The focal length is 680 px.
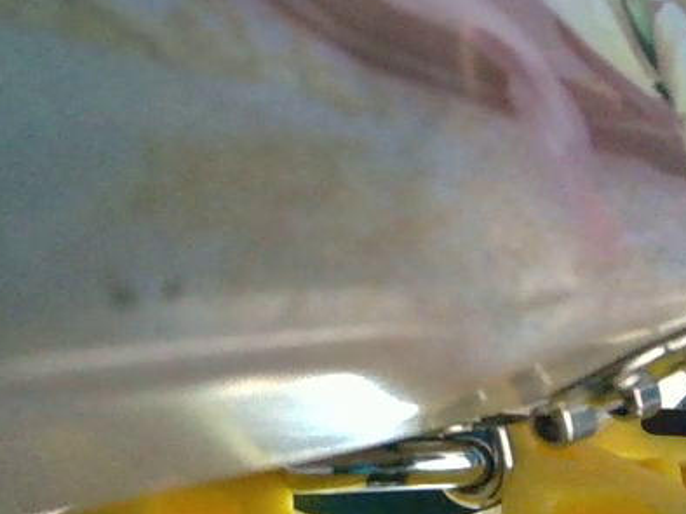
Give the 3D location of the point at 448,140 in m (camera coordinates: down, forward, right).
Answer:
(-0.010, 0.055, 0.009)

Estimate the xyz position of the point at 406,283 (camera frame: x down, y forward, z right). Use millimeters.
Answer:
(2, 53, 5)

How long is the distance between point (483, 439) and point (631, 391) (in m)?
0.02

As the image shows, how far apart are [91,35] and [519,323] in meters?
0.04

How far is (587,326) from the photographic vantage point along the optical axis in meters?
0.06

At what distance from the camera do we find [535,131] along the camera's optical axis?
0.200 feet

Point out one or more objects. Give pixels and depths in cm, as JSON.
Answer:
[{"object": "padlock", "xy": [436, 453], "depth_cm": 7.6}]

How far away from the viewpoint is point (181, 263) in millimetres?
46

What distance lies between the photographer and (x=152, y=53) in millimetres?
44

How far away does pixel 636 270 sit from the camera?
2.54 inches

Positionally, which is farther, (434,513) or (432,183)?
(434,513)

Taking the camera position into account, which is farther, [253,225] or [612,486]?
[612,486]

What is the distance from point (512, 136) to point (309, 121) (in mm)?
21

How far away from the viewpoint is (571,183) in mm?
62

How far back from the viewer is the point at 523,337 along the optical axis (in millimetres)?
60

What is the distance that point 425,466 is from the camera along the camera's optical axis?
7.5 cm

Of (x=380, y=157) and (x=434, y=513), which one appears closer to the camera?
(x=380, y=157)

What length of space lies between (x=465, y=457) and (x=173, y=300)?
4.4 centimetres
